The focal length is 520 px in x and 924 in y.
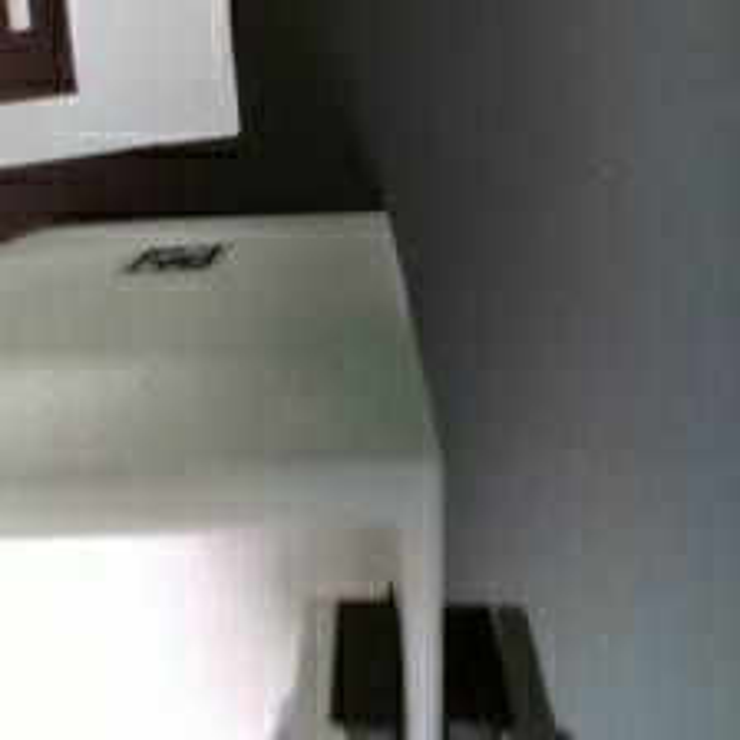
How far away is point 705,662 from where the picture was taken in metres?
0.207

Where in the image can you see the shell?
(232, 368)

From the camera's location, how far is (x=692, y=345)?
0.186 meters

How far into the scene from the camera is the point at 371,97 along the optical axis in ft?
0.557

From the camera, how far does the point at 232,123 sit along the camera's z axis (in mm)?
170

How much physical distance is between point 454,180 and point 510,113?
2.2cm

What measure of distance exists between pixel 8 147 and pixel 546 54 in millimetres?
175

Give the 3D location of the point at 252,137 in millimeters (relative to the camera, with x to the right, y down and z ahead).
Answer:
(-40, -42, 171)

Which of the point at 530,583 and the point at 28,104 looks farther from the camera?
the point at 530,583

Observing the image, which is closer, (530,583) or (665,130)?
(665,130)

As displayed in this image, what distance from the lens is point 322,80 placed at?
16.9 cm

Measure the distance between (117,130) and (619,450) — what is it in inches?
7.25

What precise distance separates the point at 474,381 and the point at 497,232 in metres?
0.030

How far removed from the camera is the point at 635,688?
0.208 m

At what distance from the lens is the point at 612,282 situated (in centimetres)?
18.2

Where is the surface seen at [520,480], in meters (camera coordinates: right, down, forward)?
(0.053, 0.024, 0.192)

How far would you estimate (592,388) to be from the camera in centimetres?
18.8
